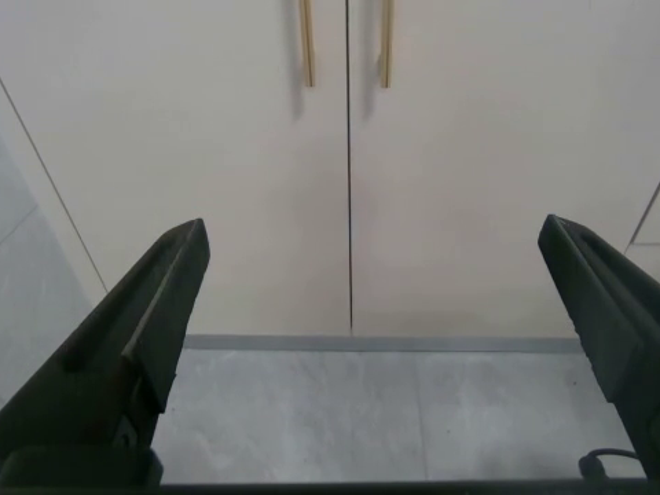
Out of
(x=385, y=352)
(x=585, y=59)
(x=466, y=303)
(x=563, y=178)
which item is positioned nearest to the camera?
(x=585, y=59)

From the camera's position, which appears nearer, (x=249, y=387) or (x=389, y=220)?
(x=389, y=220)

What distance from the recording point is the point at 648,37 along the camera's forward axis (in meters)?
0.460

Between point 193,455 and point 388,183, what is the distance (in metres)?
0.574

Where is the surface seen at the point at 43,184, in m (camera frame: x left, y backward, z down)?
(0.403, -0.635, -0.088)

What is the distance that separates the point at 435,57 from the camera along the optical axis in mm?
489

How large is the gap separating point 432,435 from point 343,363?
0.221 metres

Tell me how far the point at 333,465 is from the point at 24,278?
555 mm

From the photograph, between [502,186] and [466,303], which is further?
[466,303]

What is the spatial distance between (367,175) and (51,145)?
1.375 feet

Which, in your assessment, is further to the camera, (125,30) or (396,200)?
(396,200)

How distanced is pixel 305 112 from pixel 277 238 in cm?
20.8

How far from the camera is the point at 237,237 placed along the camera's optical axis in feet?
2.228

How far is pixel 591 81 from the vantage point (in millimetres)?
493

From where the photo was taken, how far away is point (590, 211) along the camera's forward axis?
60.5cm

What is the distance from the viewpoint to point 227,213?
0.651 m

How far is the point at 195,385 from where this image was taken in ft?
2.865

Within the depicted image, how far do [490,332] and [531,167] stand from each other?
336 mm

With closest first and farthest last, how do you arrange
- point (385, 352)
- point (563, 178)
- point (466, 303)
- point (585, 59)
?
1. point (585, 59)
2. point (563, 178)
3. point (466, 303)
4. point (385, 352)

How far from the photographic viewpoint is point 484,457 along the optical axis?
73.8 cm

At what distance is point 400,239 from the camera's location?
2.163 ft

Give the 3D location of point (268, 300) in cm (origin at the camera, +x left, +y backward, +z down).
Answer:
(10.4, -76.6, 9.0)

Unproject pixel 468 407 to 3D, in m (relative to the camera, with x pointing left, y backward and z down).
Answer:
(-0.256, -0.812, 0.296)
